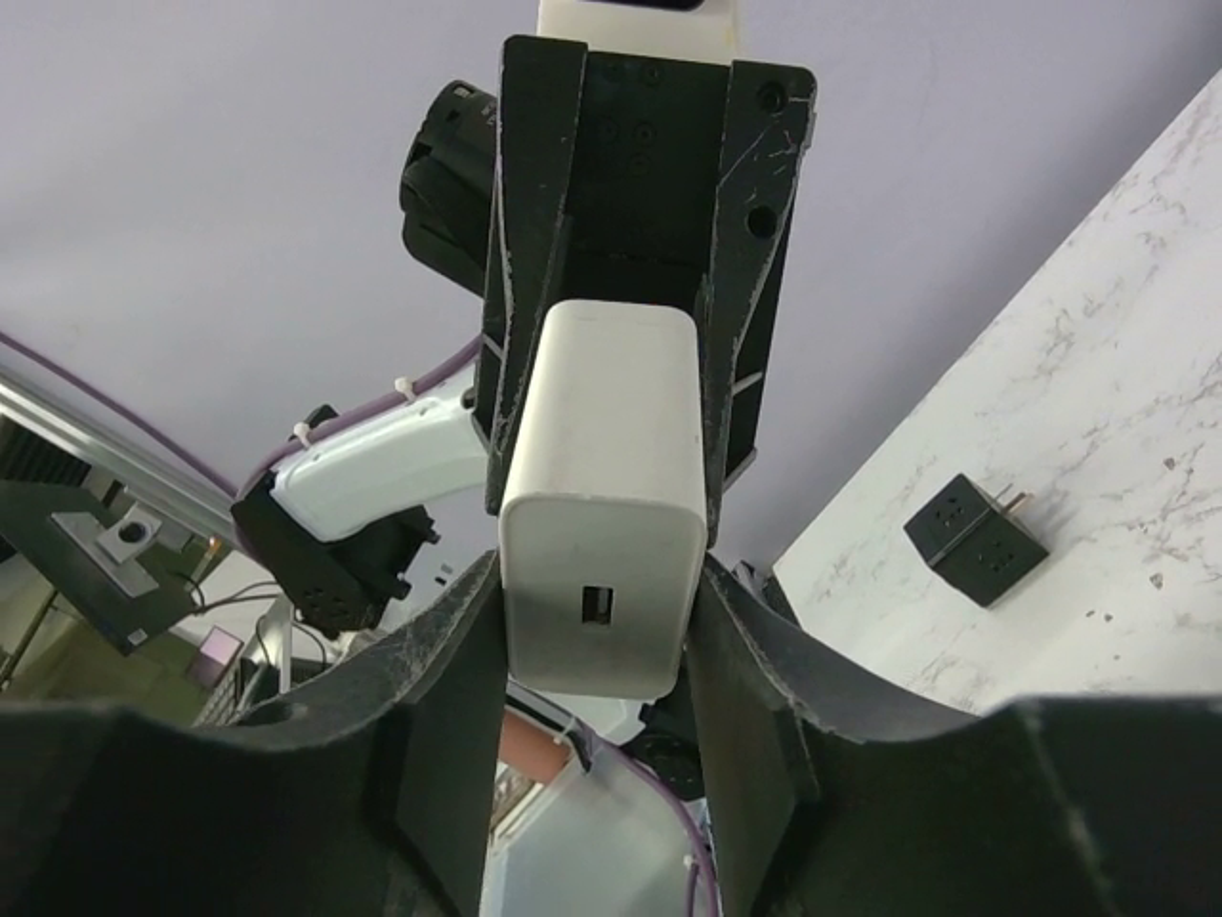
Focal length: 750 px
1. Okay, and how long is the white charger block at <604, 524>?
73 mm end to end.
2. Measure the width of the white charger block at <604, 524> from the image.
Somewhere near 30 mm.
3. depth from camera for the white charger block at <604, 524>
About 111 mm from the camera.
